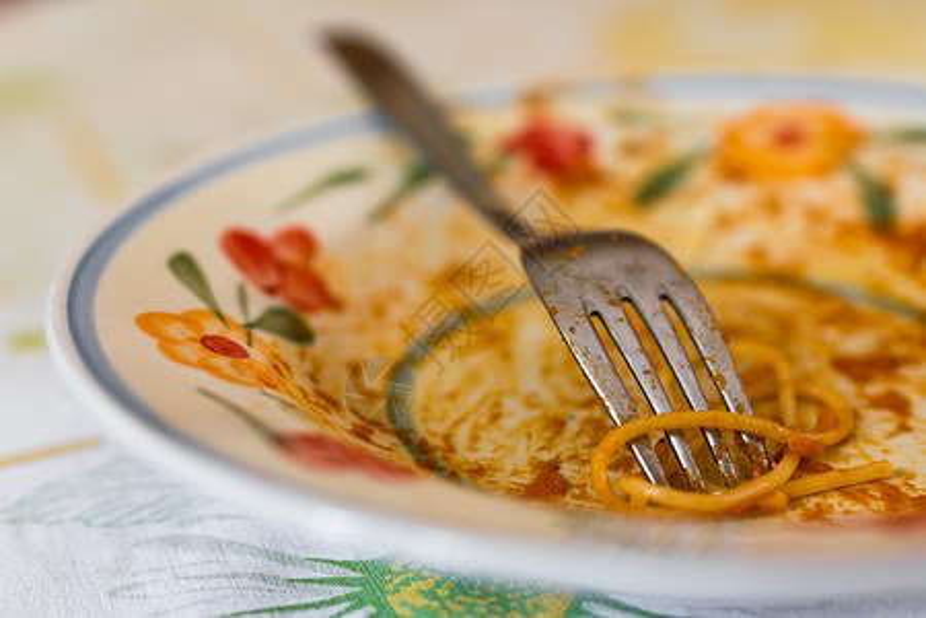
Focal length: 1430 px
- distance from camera to the metal fork (cm)? Tell me briefly.
- Close to 23.9 cm.
- In this image, which is closer: the curled pasta noodle or the fork handle? Answer in a sentence.
- The curled pasta noodle is closer to the camera.
